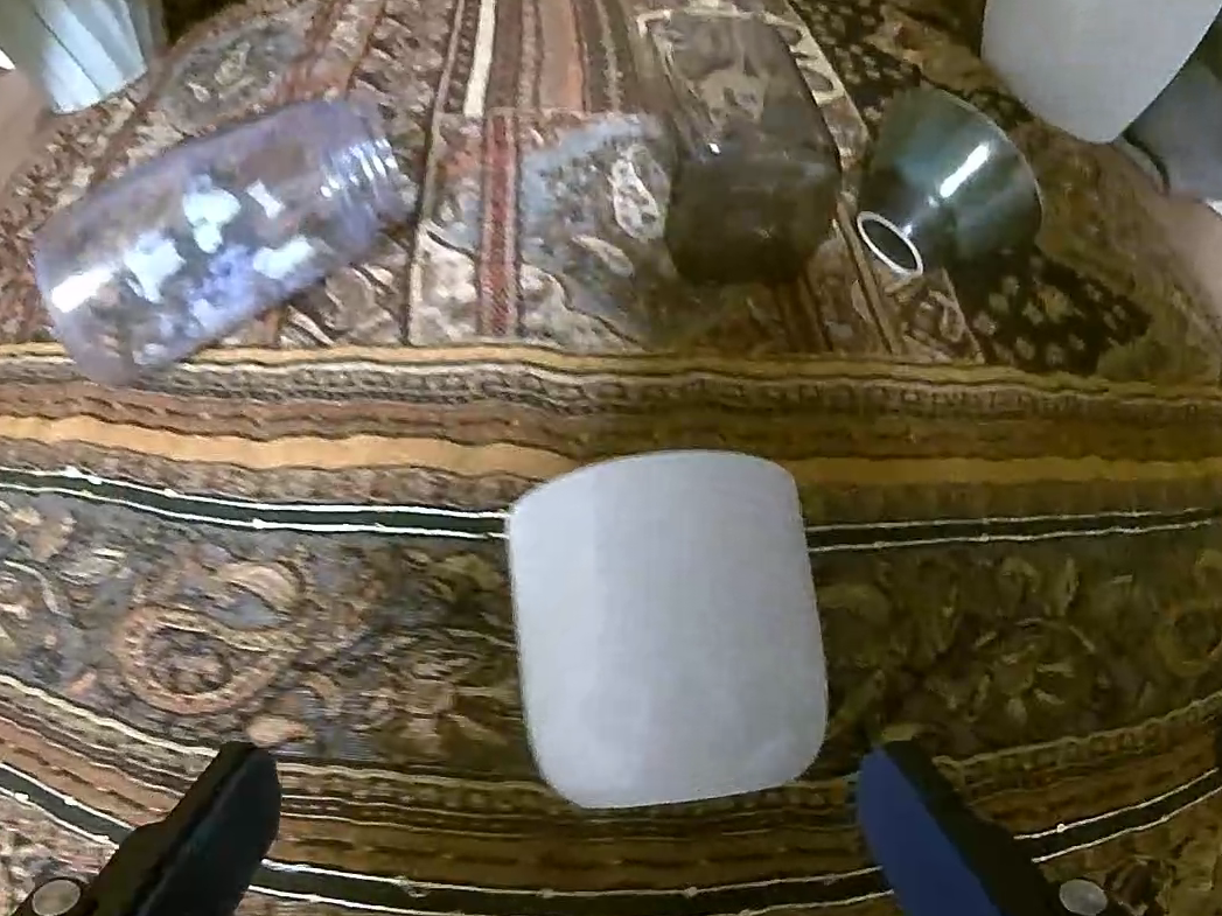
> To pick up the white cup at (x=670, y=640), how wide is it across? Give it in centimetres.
6.0 cm
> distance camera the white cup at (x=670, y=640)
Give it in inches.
5.0 in
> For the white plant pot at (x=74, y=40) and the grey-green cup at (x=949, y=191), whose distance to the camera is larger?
The white plant pot
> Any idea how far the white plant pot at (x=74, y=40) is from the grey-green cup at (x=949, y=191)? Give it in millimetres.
472 mm
